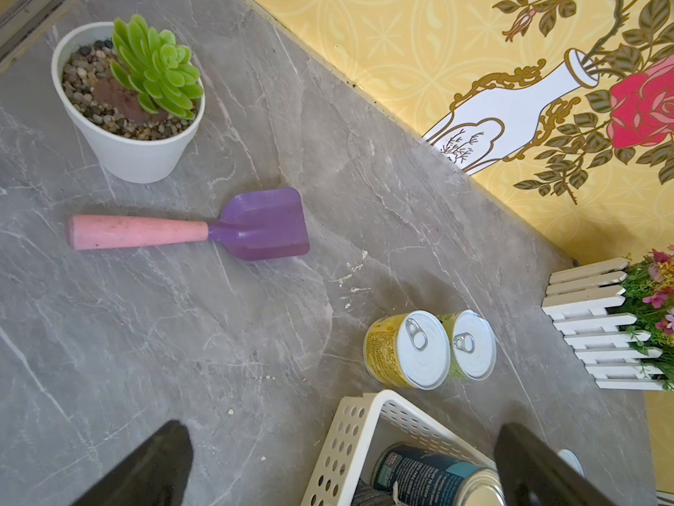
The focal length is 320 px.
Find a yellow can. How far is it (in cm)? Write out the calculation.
Location: (408, 347)
Endpoints: (363, 350), (450, 350)
Size in the image = 450 - 363 = 87 px
Physical size ≈ 9.5 cm
Distance from the camera = focal length * physical size / size in the image = 320 * 9.5 / 87 = 34.9 cm
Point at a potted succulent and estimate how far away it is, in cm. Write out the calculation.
Location: (125, 76)
Endpoints: (79, 129), (191, 55)
Size in the image = sqrt((191 - 79)^2 + (129 - 55)^2) = 134 px
Physical size ≈ 8.9 cm
Distance from the camera = focal length * physical size / size in the image = 320 * 8.9 / 134 = 21.3 cm
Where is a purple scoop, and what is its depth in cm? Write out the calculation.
Location: (260, 228)
Endpoints: (208, 231), (304, 220)
Size in the image = sqrt((304 - 208)^2 + (231 - 220)^2) = 97 px
Physical size ≈ 9.7 cm
Distance from the camera = focal length * physical size / size in the image = 320 * 9.7 / 97 = 32.0 cm
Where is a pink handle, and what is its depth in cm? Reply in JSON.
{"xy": [93, 233], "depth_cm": 24.4}
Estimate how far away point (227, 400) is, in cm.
29.1
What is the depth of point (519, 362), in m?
0.51
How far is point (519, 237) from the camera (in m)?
0.60
